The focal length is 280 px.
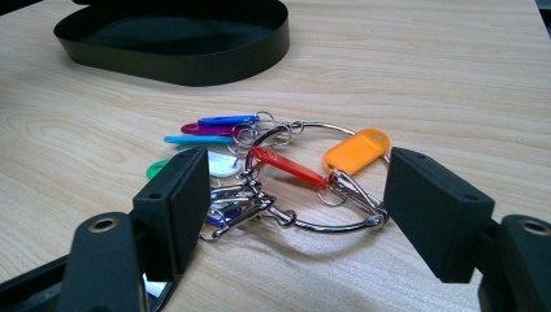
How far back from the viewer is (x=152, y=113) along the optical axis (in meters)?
0.236

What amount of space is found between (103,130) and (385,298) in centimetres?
22.9

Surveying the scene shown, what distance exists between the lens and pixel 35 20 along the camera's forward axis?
44.7 cm

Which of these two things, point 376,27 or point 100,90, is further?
point 376,27

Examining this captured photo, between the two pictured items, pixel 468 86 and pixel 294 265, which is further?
pixel 468 86

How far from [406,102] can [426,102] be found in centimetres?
1.5

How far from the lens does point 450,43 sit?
272 millimetres

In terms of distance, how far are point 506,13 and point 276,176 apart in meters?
0.329

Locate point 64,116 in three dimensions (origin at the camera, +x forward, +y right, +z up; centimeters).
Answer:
(24.8, -18.6, 3.5)

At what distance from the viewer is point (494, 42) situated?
265 mm

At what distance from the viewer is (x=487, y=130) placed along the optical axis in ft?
0.608

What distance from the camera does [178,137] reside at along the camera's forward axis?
187 mm

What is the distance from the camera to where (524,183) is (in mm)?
154

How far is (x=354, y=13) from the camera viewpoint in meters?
0.347

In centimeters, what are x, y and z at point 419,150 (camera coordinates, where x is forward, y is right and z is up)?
(17.9, 9.2, 0.4)

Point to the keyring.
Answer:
(306, 177)

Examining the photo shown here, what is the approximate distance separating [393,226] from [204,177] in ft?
0.332

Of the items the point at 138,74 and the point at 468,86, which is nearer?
the point at 468,86
